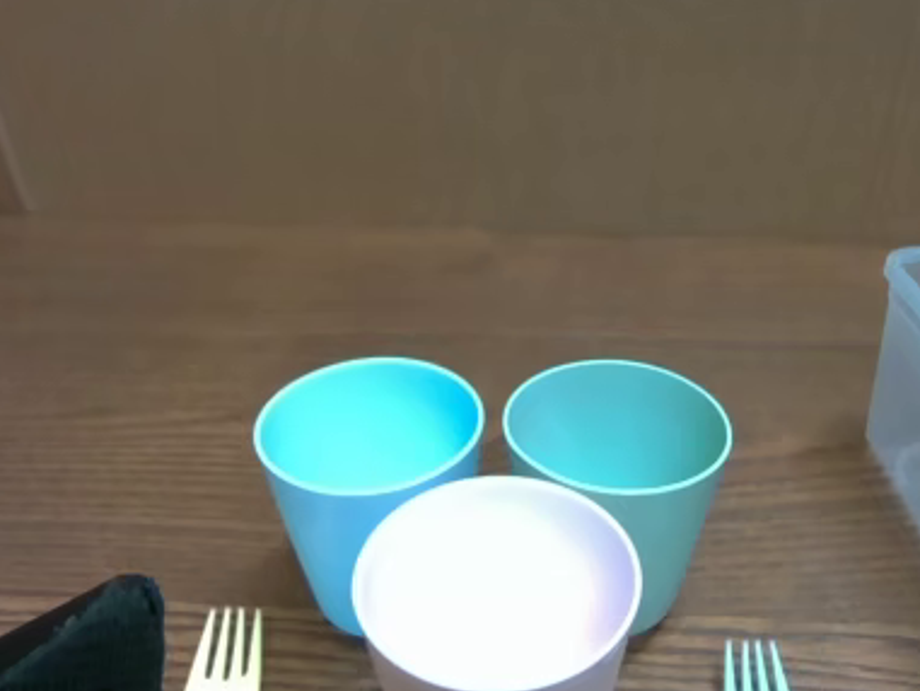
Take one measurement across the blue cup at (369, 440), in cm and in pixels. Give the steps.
Physical span ≈ 7.9 cm
Edge pixels: (293, 548), (425, 363)
Span in pixels = √((425 - 293)² + (548 - 363)²) = 227 px
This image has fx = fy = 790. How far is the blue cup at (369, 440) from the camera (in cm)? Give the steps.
Distance = focal length · physical span / span in pixels = 790 · 7.9 / 227 = 27.5 cm
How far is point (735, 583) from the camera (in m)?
0.317
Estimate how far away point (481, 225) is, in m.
0.614
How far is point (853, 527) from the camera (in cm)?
34.6
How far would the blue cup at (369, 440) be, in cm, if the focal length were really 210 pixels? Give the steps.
Distance = focal length · physical span / span in pixels = 210 · 7.9 / 227 = 7.3 cm
